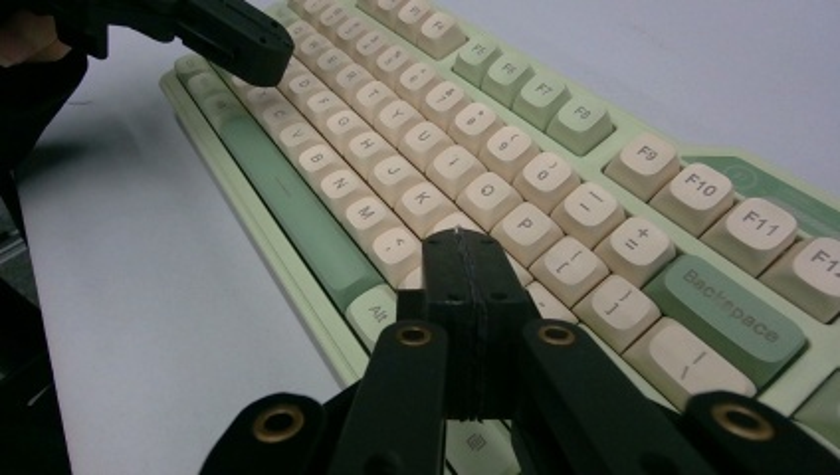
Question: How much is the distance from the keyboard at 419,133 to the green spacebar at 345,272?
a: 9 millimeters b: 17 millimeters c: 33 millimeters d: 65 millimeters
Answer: d

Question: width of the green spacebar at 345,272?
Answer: 17 millimeters

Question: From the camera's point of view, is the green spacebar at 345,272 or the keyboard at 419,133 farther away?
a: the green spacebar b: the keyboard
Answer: b

